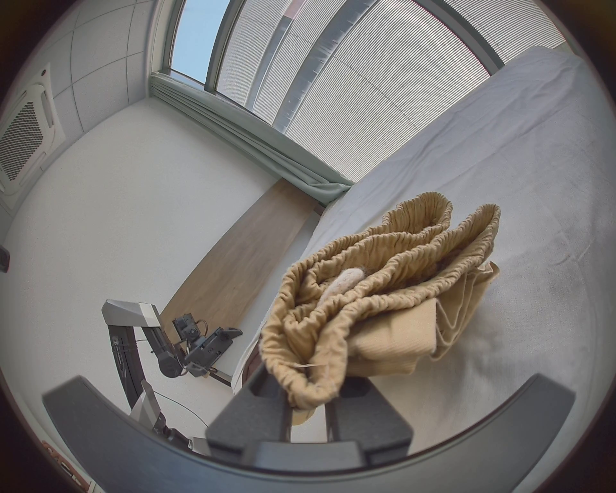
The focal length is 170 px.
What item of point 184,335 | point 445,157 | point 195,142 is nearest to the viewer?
point 184,335

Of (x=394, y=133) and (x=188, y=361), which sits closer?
(x=188, y=361)

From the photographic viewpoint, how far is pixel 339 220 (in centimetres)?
89.3

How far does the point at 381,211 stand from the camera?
53.5 centimetres

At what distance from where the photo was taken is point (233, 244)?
1004 mm

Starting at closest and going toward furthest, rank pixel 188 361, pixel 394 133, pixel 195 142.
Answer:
1. pixel 188 361
2. pixel 394 133
3. pixel 195 142

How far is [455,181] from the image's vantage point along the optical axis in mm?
299

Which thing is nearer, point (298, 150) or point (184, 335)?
point (184, 335)

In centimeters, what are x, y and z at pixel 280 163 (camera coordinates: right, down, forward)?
(-20.9, -65.8, 122.0)

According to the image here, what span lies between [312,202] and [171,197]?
1.10 meters

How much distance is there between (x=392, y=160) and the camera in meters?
0.80

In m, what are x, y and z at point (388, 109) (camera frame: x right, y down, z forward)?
(0.498, -0.839, 0.775)

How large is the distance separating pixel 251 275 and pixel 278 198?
653 mm

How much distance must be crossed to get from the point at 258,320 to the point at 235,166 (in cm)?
119.0

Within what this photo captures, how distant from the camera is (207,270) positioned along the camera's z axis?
0.88m

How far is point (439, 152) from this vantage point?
422 mm

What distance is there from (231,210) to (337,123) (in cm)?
95.0

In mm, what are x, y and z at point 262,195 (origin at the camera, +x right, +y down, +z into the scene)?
(-348, -403, 1241)

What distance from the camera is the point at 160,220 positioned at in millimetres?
842

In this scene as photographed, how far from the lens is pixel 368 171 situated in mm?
1132

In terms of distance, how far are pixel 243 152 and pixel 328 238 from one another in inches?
44.73

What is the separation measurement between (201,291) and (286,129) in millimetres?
1279

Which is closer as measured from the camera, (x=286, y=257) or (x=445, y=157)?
(x=445, y=157)
